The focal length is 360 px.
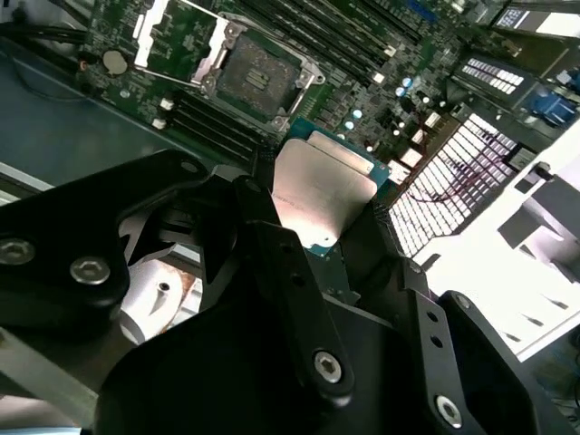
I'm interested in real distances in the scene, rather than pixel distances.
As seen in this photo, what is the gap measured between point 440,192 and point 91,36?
0.318m

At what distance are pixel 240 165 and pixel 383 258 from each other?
0.845 feet

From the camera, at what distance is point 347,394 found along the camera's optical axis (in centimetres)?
5.9

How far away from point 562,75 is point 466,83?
0.282ft

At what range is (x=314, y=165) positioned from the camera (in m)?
0.139

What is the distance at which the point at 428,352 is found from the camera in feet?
0.255

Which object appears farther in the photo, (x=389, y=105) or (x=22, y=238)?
(x=389, y=105)

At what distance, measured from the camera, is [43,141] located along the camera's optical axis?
282mm

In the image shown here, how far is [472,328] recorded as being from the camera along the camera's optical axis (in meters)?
0.100

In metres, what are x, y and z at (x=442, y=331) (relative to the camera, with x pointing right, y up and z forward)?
(0.038, -0.028, 0.088)

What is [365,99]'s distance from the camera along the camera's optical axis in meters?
0.324

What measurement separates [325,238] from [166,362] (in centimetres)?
10.6

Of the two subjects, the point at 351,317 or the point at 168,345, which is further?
the point at 351,317

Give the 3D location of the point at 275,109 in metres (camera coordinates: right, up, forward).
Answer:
(-0.012, 0.098, 0.330)

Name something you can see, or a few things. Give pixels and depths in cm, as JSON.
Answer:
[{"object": "cpu", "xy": [317, 189], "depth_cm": 14.5}]

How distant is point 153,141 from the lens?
1.118 feet

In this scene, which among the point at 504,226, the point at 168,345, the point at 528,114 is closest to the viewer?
the point at 168,345

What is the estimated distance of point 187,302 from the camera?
0.489 m
